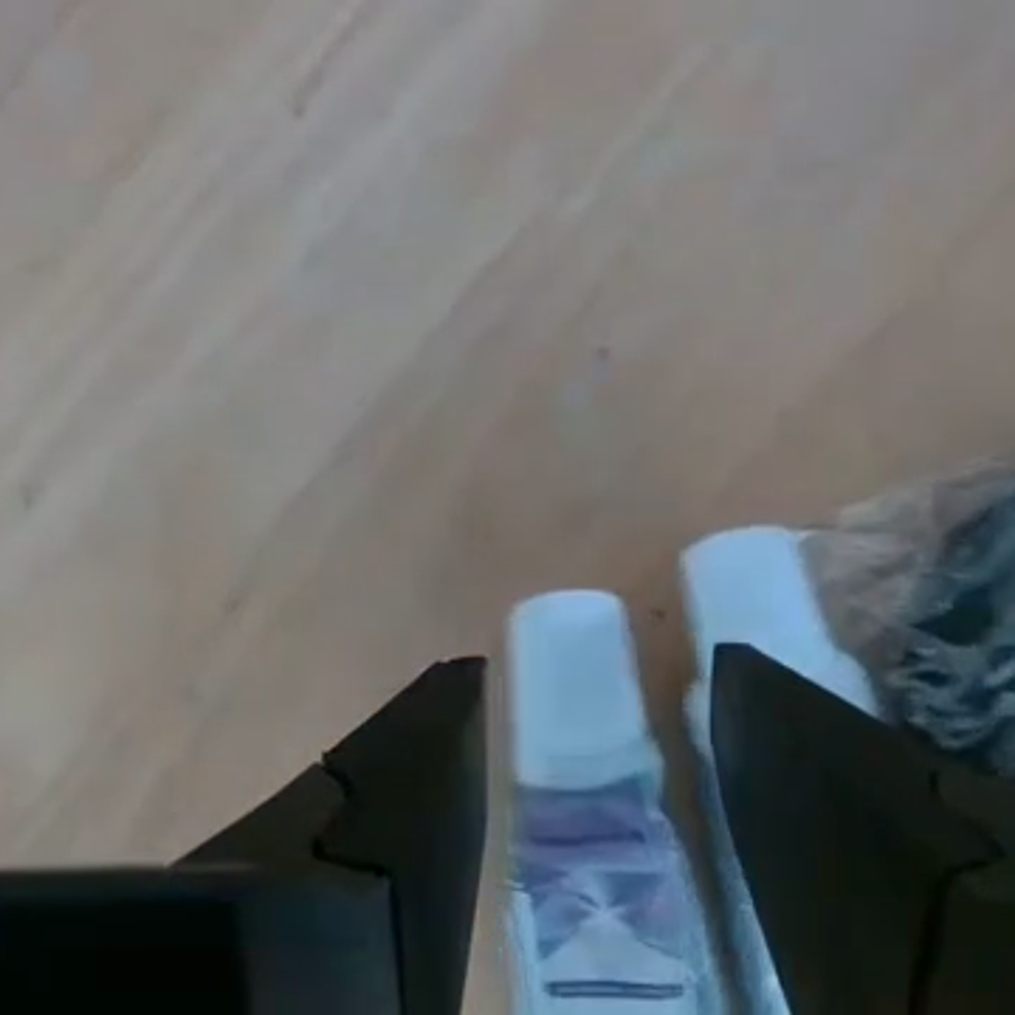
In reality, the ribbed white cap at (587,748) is 1.6 centimeters wide.
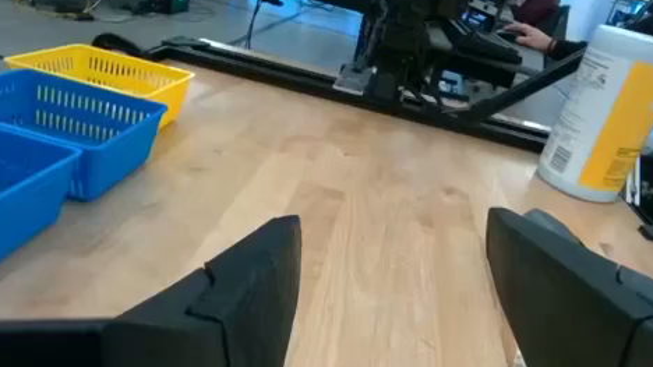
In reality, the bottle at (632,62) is 10.3 centimeters wide.
